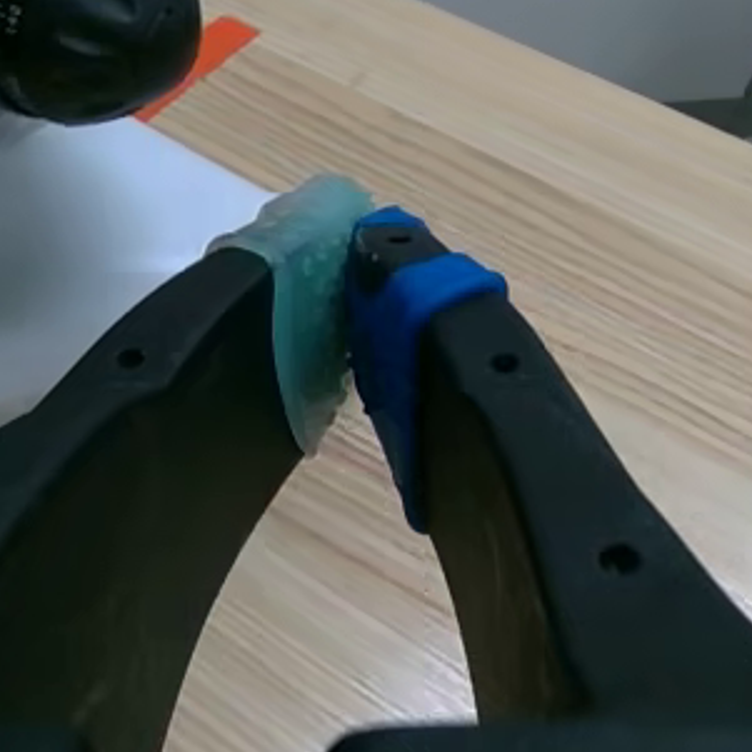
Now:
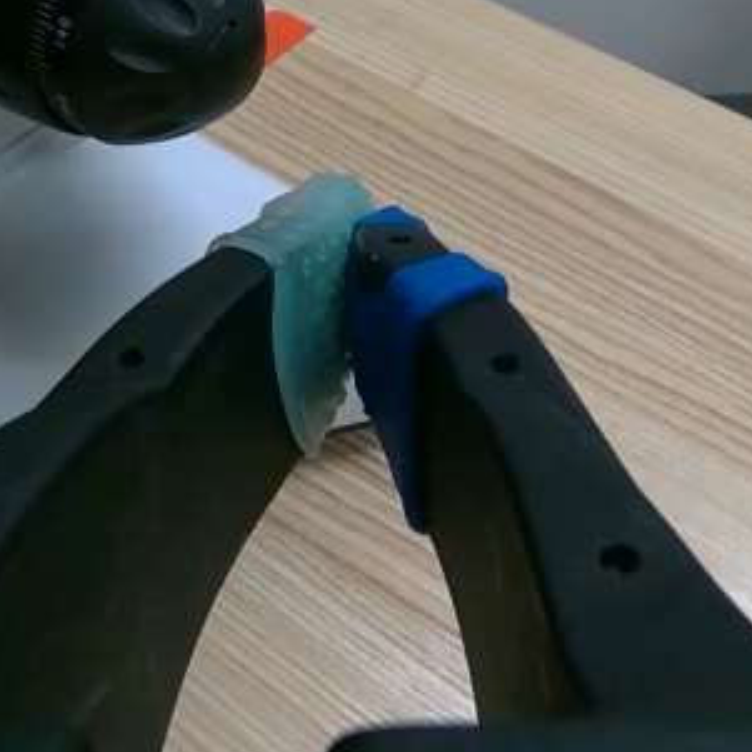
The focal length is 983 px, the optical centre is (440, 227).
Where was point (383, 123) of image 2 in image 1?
[326, 118]
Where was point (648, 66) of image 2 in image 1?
[599, 73]
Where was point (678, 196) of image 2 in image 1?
[605, 181]
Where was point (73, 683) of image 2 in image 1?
on the gripper
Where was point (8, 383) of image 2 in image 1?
out of view
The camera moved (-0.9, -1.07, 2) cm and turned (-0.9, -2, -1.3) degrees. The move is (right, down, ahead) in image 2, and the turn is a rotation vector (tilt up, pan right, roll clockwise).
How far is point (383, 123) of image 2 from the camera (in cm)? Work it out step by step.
Same point in image 1: (326, 118)
Lens distortion: small
Without the rotation = (326, 118) rotated by (0.9, 2, 1.3) degrees = (363, 101)
Shift in y = 101 − 123 = -22 px
Pixels from centre = 101 − 227 = -126 px
Depth = (focal length × move down − pixels from centre × move ahead) / shift = (983 × (-1.07) − (-126) × 2) / (-22) = (-1051.81 − (-252)) / (-22) = -799.81 / (-22) = 36.4 cm
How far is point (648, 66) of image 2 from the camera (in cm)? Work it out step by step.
Same point in image 1: (599, 73)
Lens distortion: small
Without the rotation = (599, 73) rotated by (0.9, 2, 1.3) degrees = (639, 60)
Shift in x = 639 − 648 = -9 px, too small to triangulate
Depth by eye ≈ 135.0 cm
